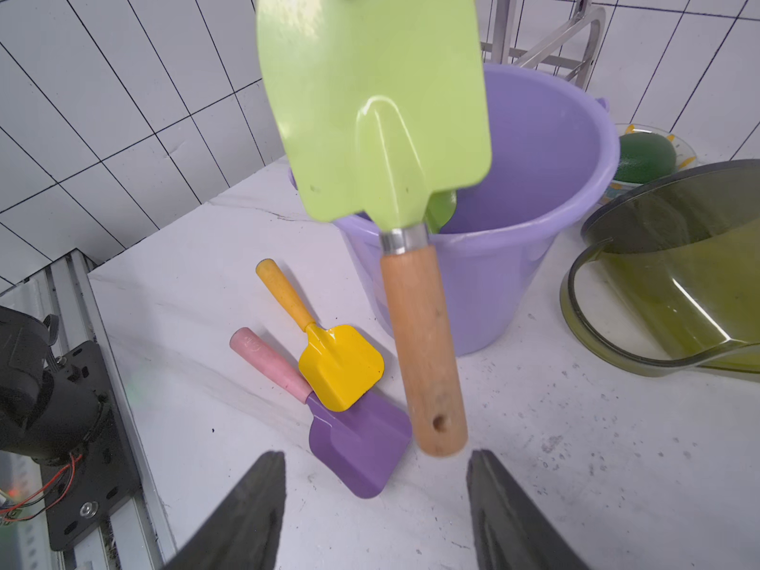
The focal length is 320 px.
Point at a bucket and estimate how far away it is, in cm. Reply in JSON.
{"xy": [527, 111], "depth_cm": 27.5}
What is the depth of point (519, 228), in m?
0.17
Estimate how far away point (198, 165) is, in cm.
56.3
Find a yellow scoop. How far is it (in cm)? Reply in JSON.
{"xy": [340, 365], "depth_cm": 32.4}
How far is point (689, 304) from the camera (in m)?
0.25
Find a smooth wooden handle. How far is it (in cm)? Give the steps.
Pixel: (271, 276)
Endpoints: (261, 261), (307, 325)
Span in pixels = √((307 − 261)² + (325 − 261)²) = 79 px
Real span ≈ 9.4 cm
Distance = focal length × real span / span in pixels = 320 × 9.4 / 79 = 38.1 cm
